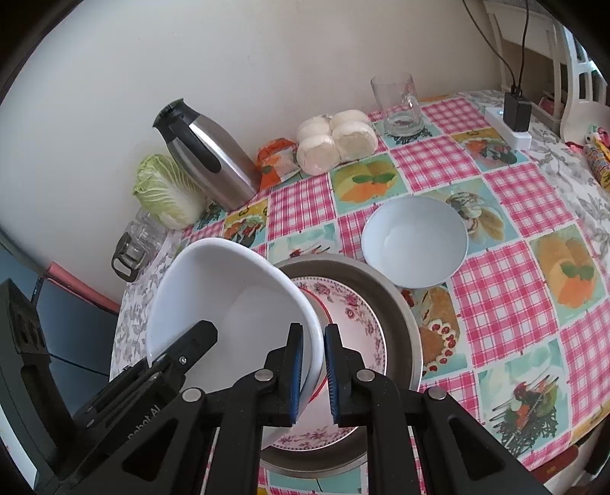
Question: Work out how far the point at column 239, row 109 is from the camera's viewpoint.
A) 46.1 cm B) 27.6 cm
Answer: A

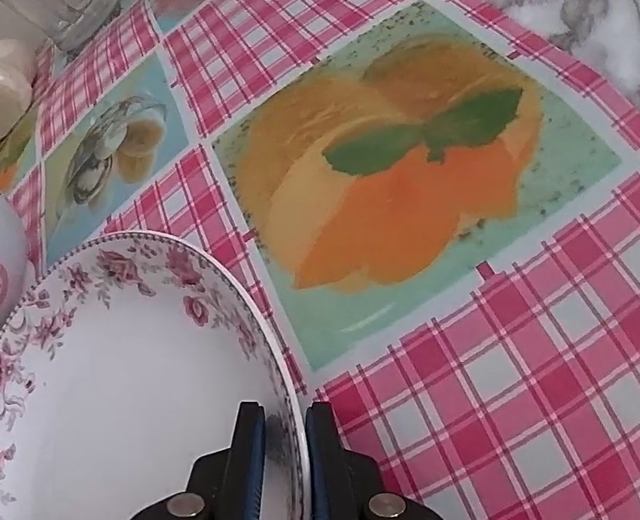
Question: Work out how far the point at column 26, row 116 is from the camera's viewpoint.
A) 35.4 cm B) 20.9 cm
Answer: A

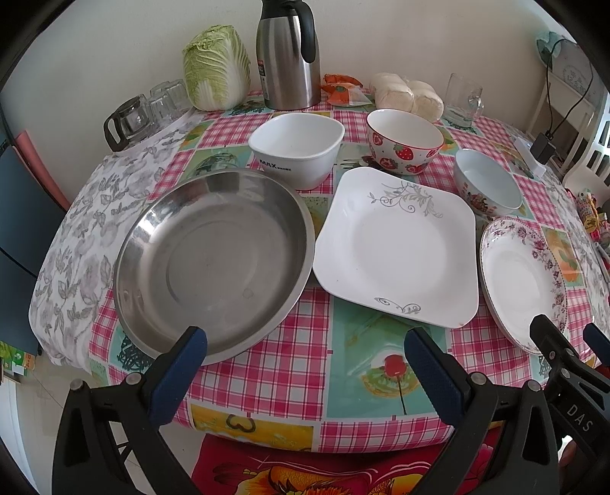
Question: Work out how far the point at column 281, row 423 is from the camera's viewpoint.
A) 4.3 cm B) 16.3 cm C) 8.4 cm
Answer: B

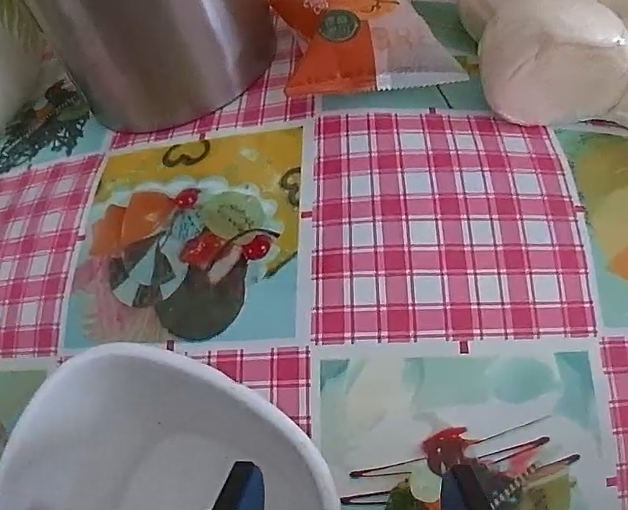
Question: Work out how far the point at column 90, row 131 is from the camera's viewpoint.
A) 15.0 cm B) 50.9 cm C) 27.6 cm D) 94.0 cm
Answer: C

